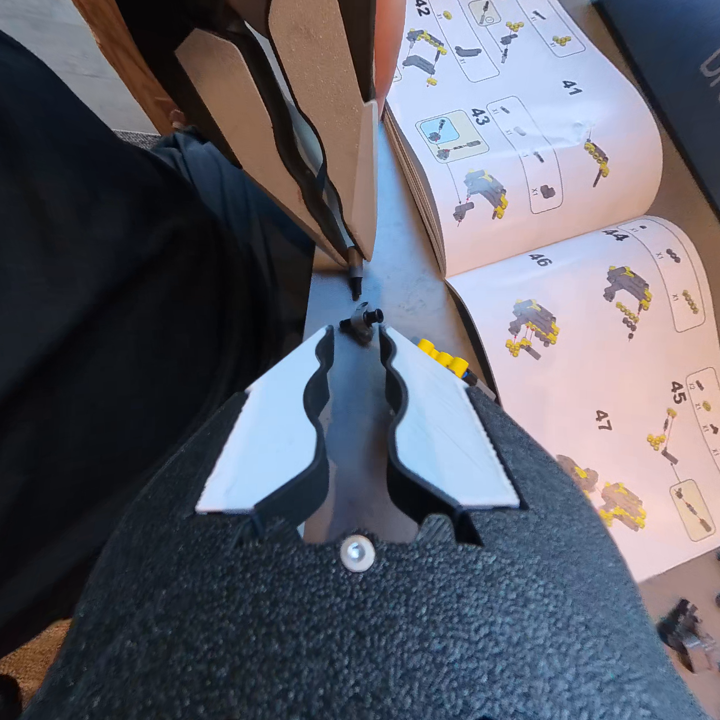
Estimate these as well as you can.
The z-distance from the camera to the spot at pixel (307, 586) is 4.7cm.
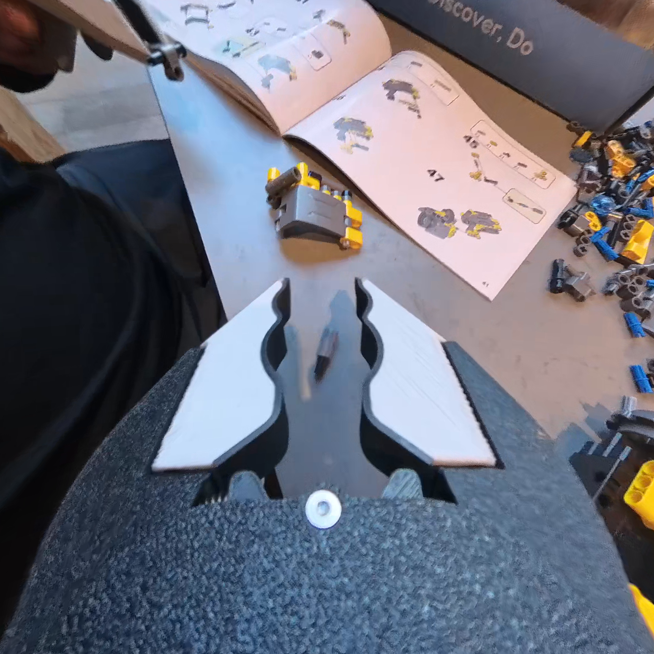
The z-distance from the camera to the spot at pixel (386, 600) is 4.4cm.
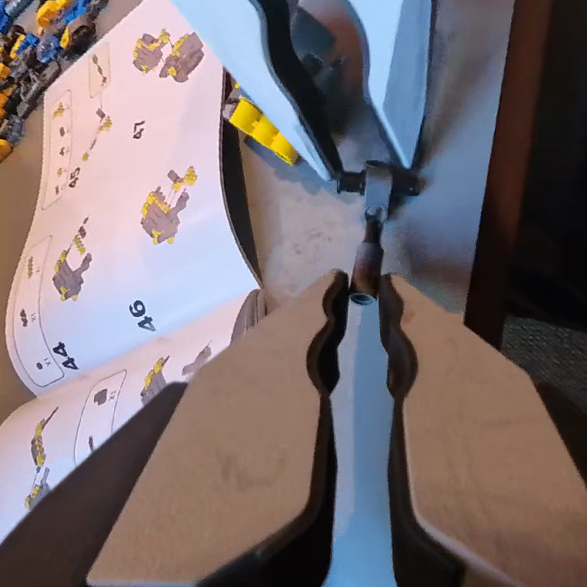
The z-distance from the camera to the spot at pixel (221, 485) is 7.7cm.
